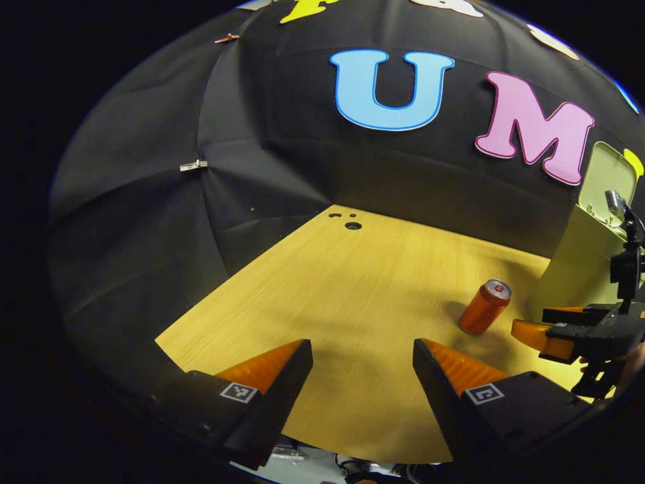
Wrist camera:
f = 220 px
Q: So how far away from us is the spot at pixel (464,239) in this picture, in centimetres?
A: 59.3
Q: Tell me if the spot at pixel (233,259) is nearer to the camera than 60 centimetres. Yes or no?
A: no
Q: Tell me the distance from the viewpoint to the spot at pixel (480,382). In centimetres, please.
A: 6.7
